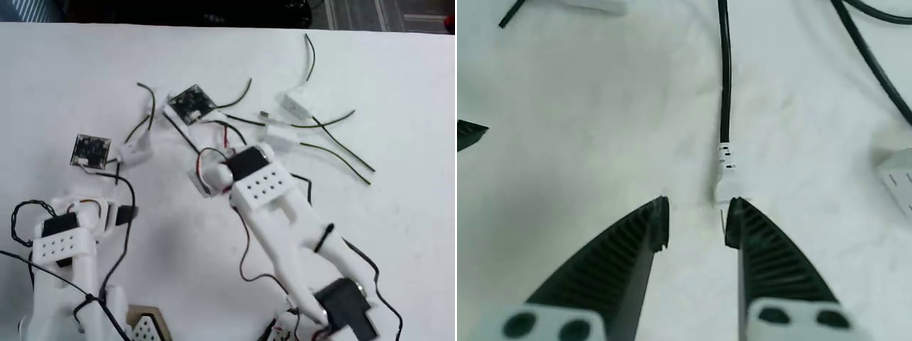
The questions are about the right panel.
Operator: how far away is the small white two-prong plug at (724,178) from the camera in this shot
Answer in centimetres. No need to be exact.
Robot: I'd say 20 cm.
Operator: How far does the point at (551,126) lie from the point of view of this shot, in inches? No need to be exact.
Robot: About 8 in.
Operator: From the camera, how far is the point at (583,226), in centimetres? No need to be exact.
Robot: It's roughly 20 cm from the lens.
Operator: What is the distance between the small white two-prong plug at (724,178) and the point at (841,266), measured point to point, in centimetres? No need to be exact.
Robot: Straight line: 9 cm.
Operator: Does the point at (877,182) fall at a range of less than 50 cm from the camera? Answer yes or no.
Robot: yes
